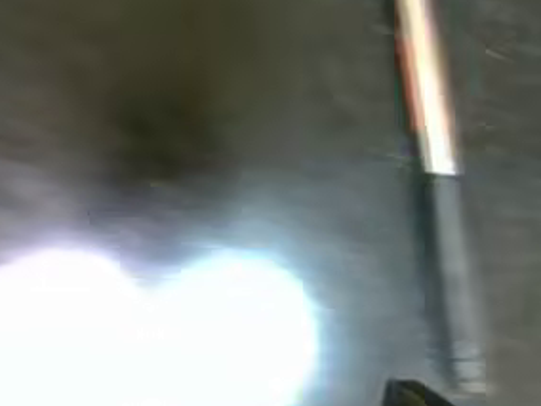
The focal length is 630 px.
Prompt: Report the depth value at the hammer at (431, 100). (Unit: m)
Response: 0.229 metres

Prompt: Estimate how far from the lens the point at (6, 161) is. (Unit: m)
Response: 0.211 metres

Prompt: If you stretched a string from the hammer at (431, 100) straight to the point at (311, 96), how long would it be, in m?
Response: 0.042 metres

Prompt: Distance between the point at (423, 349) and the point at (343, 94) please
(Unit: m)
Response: 0.097 metres

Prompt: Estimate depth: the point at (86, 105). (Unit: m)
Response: 0.214 metres

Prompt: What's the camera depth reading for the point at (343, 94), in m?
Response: 0.225 metres

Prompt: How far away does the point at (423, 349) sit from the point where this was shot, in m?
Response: 0.238 metres

